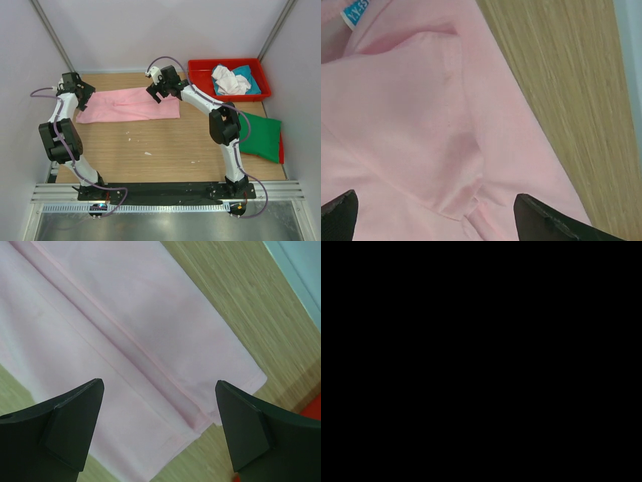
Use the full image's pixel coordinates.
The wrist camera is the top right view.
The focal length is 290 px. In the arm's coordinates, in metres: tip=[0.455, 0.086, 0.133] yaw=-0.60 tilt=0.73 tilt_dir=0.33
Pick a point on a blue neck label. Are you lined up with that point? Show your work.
Blue neck label: pixel (355, 11)
Where the gripper would land if lowered vertically: (375, 149)
Offset right in the image ≈ -0.009 m
Offset up in the image ≈ 0.104 m
Image right, in the arm's axes = (cos(yaw), sin(yaw)) = (cos(-0.60), sin(-0.60)) = (0.825, -0.565)
Image up, in the arm's axes = (-sin(yaw), cos(yaw)) = (0.565, 0.825)
Move = offset right × image right + offset up × image up = -0.009 × (0.825, -0.565) + 0.104 × (0.565, 0.825) = (0.051, 0.091) m
New position = tip + move = (0.455, 0.086) + (0.051, 0.091) = (0.506, 0.177) m
Distance to move = √(0.051² + 0.091²) = 0.104 m
Lined up (within 0.02 m)? 0.104 ≥ 0.02, so no
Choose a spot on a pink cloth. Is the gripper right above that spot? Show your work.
Pink cloth: pixel (430, 156)
Where the gripper would land if lowered vertically: (375, 149)
Offset right in the image ≈ 0.051 m
Offset up in the image ≈ -0.012 m
Image right, in the arm's axes = (cos(yaw), sin(yaw)) = (cos(-0.60), sin(-0.60)) = (0.825, -0.565)
Image up, in the arm's axes = (-sin(yaw), cos(yaw)) = (0.565, 0.825)
Move = offset right × image right + offset up × image up = 0.051 × (0.825, -0.565) + (-0.012) × (0.565, 0.825) = (0.035, -0.039) m
New position = tip + move = (0.455, 0.086) + (0.035, -0.039) = (0.490, 0.047) m
Distance to move = √(0.035² + (-0.039)²) = 0.052 m
Lined up (within 0.02 m)? 0.052 ≥ 0.02, so no
